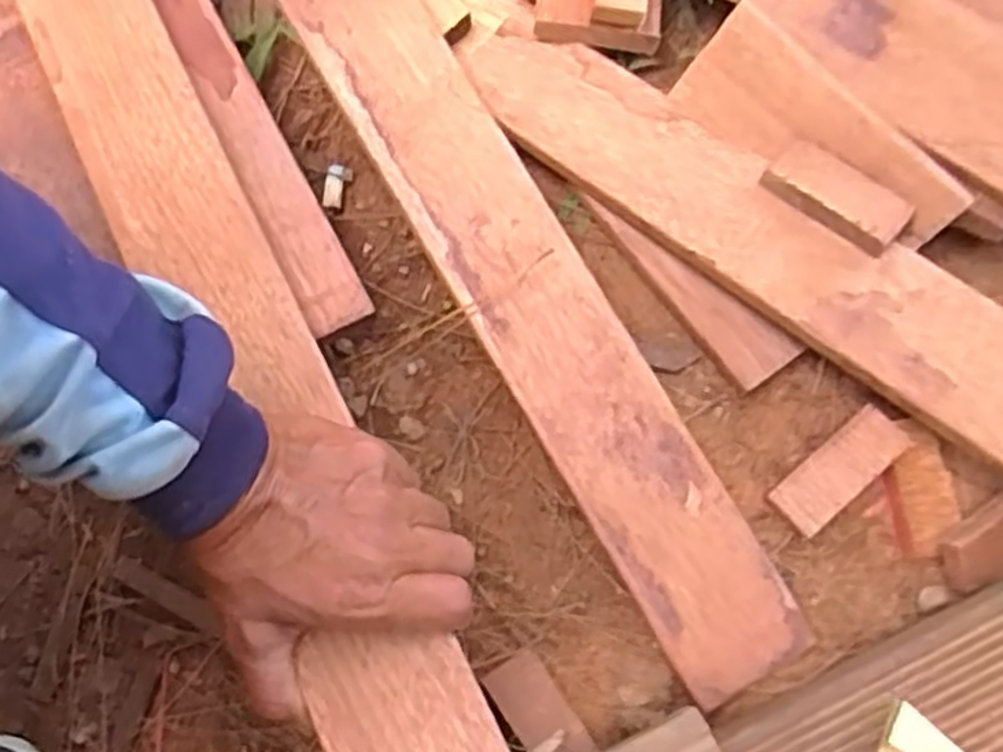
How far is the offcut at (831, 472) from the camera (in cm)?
42.3
